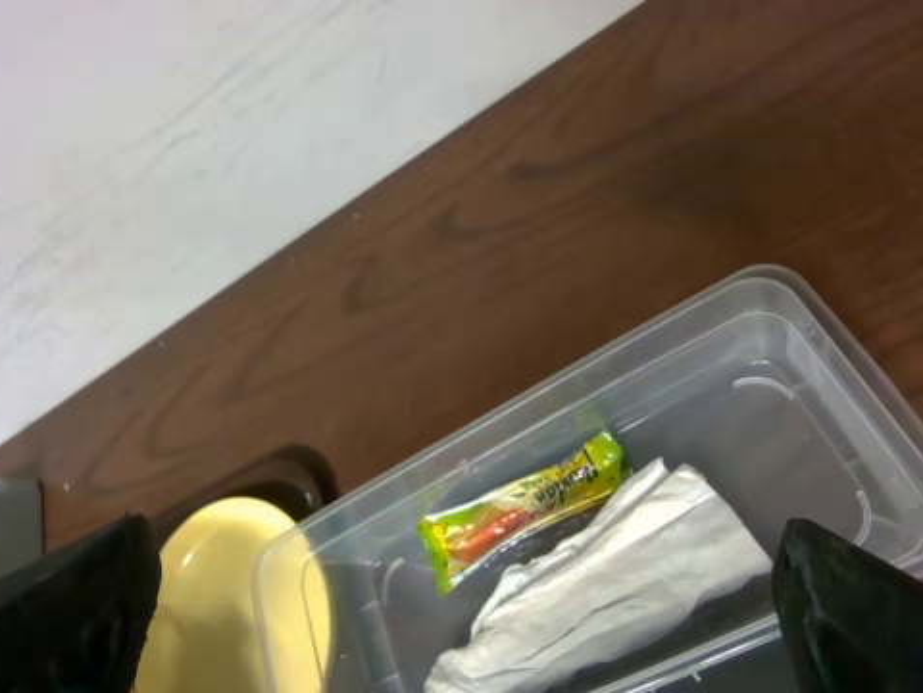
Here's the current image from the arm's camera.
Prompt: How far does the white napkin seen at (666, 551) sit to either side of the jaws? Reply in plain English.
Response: The off-center distance of the white napkin seen at (666, 551) from the gripper centerline is 10.6 cm to the right.

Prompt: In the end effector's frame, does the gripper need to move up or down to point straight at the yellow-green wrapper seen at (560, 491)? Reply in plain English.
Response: To aim directly at the yellow-green wrapper seen at (560, 491), the end effector must shift, in its own frame, down.

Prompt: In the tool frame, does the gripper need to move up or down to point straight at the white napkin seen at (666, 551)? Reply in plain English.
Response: In the gripper's own frame, the vertical direction toward the white napkin seen at (666, 551) is down.

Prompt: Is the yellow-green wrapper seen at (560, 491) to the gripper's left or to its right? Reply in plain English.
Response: With respect to the fingers, the yellow-green wrapper seen at (560, 491) is located on the right.

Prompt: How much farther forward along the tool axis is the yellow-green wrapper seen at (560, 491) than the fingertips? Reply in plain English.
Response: The gripper's remaining advance to be level with the yellow-green wrapper seen at (560, 491) is 21.6 cm.

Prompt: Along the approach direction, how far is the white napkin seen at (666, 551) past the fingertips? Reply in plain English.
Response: The along-axis distance from the fingertips to the white napkin seen at (666, 551) works out to 17.7 cm.

